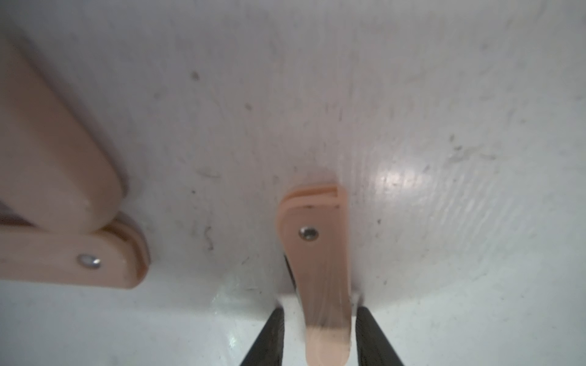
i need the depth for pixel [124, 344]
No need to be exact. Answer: 99 millimetres
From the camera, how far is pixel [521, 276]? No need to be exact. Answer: 87 millimetres
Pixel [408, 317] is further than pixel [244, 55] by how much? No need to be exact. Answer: 57 millimetres
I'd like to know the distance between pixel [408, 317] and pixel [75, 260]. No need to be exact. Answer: 128 millimetres
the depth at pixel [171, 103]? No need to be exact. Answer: 46 millimetres
